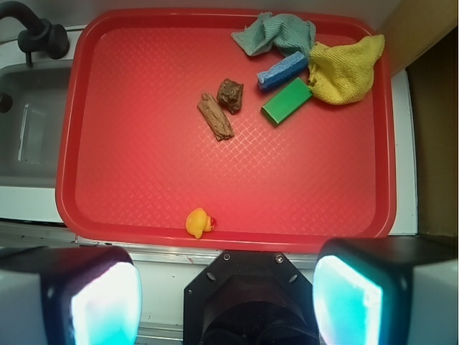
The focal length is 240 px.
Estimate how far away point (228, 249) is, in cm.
27.7
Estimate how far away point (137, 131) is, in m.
0.30
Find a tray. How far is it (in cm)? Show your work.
Position in the image: (143, 144)
Opposite edges: (64, 122), (393, 135)
Apparent size = sqrt((393 - 64)**2 + (135 - 122)**2) = 329 px
Real size ~ 42.0 cm
Depth = focal length * real size / apparent size = 240 * 42.0 / 329 = 30.6 cm
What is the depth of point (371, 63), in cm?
26.9
